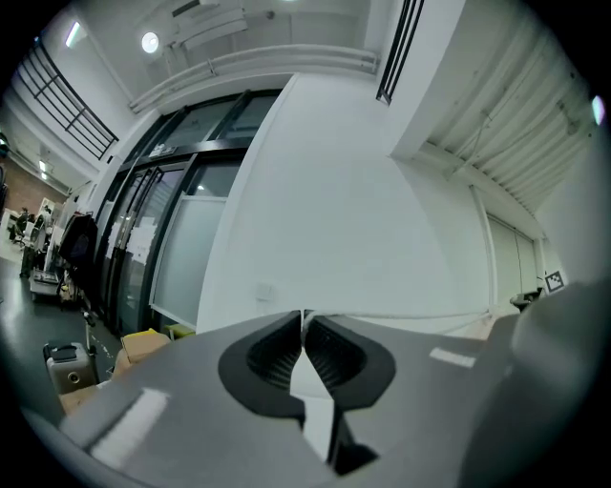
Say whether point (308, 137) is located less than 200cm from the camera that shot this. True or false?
True.
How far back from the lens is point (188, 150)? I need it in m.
1.42m.
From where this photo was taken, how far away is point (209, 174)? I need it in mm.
1442mm.
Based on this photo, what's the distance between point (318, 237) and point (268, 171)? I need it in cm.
60cm.
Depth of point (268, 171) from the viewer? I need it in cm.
96cm.
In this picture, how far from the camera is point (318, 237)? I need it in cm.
82cm.
